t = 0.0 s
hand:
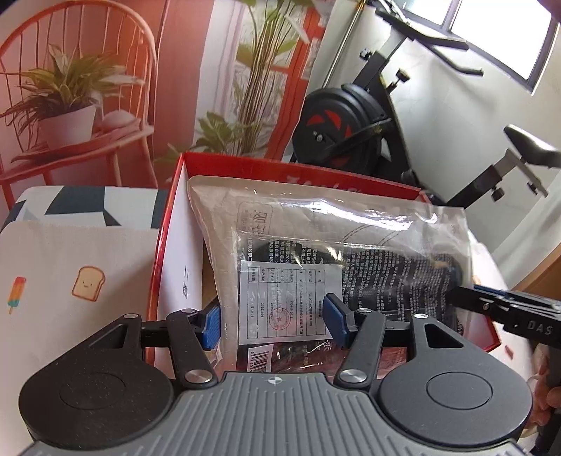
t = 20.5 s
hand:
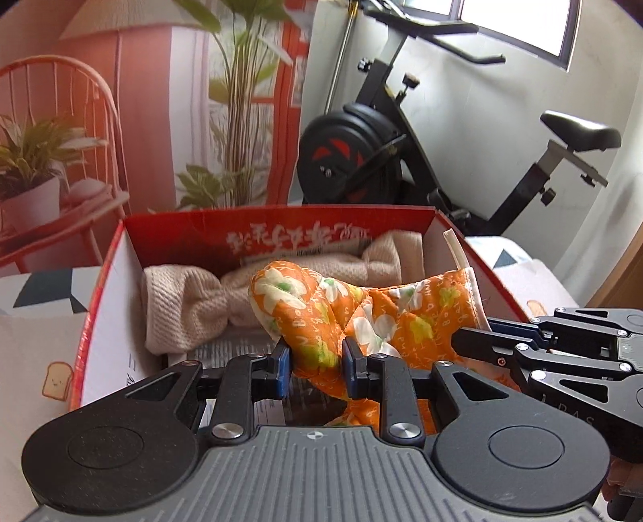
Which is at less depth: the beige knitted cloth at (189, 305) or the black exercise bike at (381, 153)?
The beige knitted cloth
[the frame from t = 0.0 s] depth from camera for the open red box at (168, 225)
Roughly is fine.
About 185 mm
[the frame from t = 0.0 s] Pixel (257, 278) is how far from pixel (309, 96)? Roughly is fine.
About 1157 mm
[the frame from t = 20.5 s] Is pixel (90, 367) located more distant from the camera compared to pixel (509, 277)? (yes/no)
No
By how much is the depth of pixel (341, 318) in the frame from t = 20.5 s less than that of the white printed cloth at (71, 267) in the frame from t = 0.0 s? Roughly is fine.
80 mm
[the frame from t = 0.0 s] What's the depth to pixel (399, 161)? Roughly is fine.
About 893 mm
